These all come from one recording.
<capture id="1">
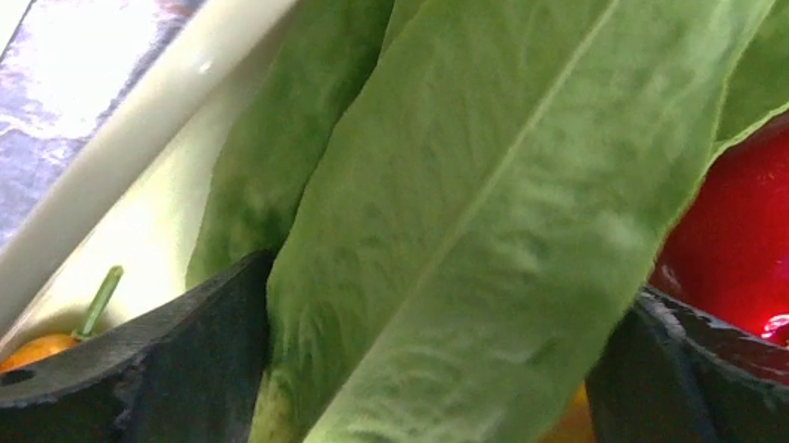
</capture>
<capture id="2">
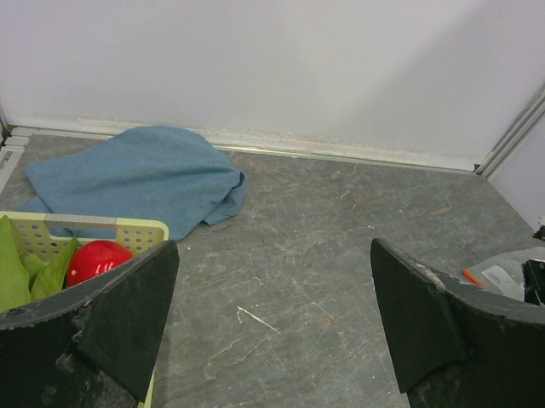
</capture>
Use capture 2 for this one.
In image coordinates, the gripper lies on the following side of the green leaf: right.
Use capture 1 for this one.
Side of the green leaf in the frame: right.
